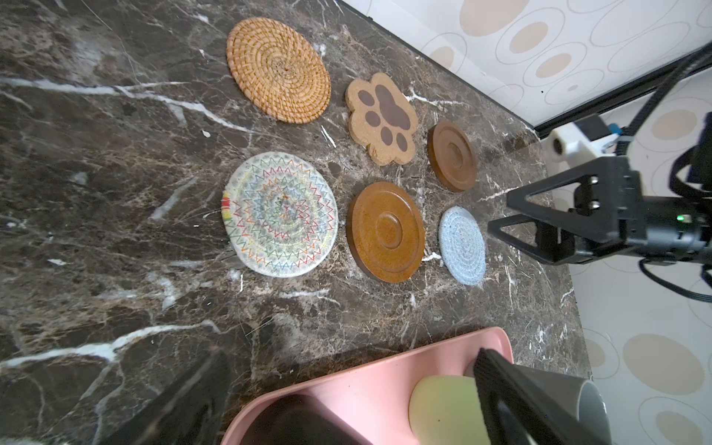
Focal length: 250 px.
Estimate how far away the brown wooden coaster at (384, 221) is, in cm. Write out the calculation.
Physical size ≈ 10.6 cm
Opposite edges: (371, 184), (399, 281)
Size in pixels = √((399 − 371)² + (281 − 184)²) = 101 px
Depth = focal length × physical size / size in pixels = 250 × 10.6 / 101 = 26.2 cm
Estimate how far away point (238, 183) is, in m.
0.20
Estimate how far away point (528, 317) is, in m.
0.43
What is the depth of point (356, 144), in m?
0.30
